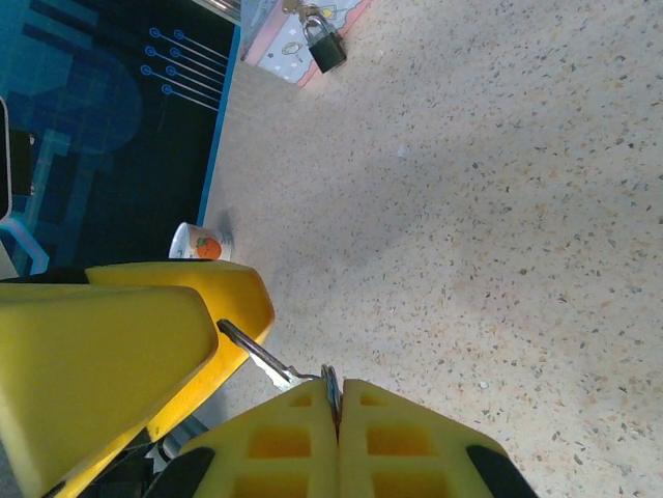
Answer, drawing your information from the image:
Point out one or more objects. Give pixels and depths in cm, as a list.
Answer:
- key (260, 356): 11.3 cm

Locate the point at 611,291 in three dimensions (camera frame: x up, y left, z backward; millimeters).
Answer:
(-16, -121, -174)

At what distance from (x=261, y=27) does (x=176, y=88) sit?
1.339 ft

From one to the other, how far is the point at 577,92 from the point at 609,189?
0.186ft

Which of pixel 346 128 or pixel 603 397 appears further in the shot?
pixel 346 128

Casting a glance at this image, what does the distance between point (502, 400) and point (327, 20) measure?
1.224 ft

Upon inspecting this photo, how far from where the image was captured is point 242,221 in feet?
1.750

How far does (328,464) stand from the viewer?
0.198ft

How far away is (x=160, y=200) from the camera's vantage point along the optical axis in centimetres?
71.3

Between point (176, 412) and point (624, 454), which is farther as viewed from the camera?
point (624, 454)

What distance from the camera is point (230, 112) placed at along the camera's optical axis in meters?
0.683

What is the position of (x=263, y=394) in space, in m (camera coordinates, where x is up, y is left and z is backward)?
(-0.138, 0.068, -0.396)

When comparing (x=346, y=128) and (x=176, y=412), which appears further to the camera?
(x=346, y=128)

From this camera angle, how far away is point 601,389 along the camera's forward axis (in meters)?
0.170

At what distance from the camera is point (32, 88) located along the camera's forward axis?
61.1 centimetres

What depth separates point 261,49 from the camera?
0.420 m

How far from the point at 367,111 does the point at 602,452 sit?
11.44 inches

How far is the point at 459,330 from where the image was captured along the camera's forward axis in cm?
23.2
